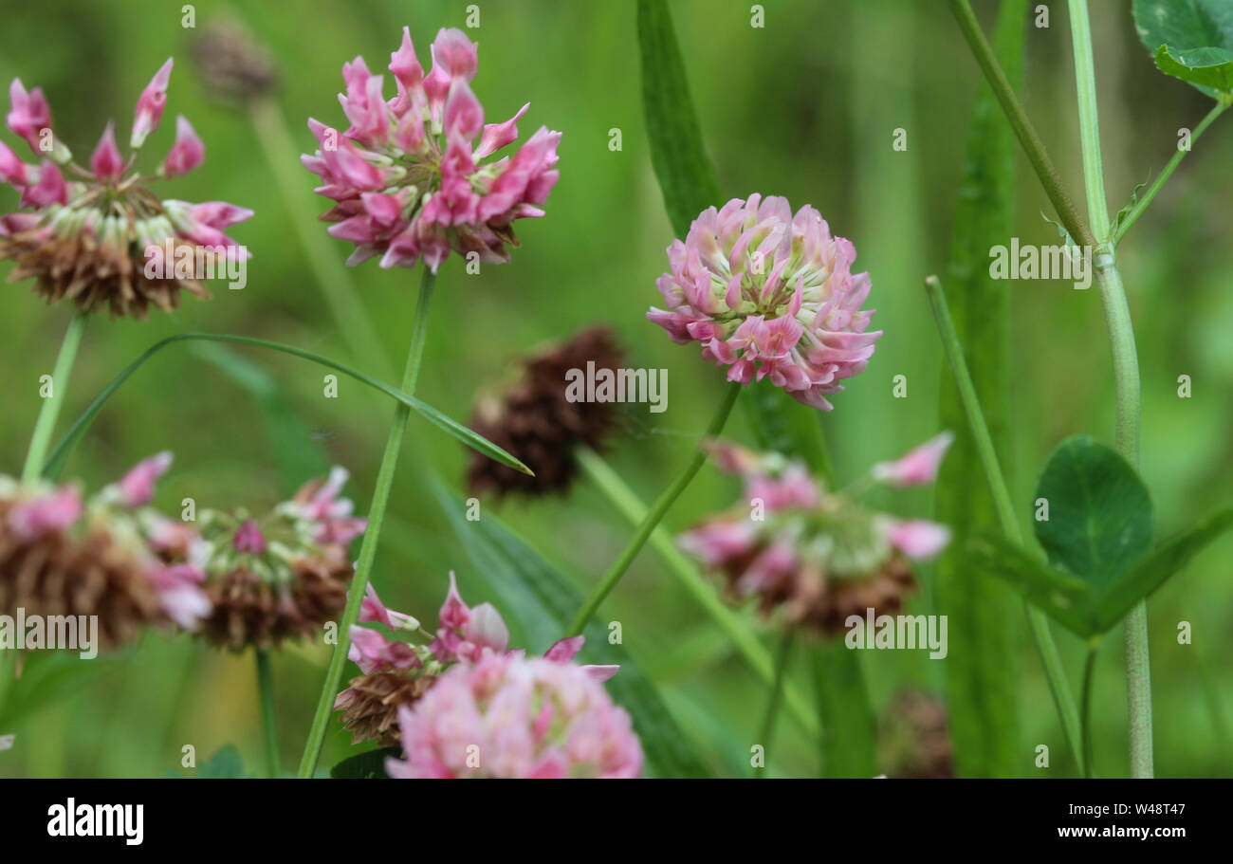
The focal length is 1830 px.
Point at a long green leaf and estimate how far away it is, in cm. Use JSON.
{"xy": [295, 352], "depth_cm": 17.1}
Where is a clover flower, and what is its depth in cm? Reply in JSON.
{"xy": [423, 662], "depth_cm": 17.0}
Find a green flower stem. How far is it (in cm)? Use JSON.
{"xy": [370, 533], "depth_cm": 16.4}
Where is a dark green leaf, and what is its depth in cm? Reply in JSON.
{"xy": [553, 620], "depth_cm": 22.3}
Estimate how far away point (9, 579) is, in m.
0.14
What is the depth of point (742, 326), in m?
0.17
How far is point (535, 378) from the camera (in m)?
0.28
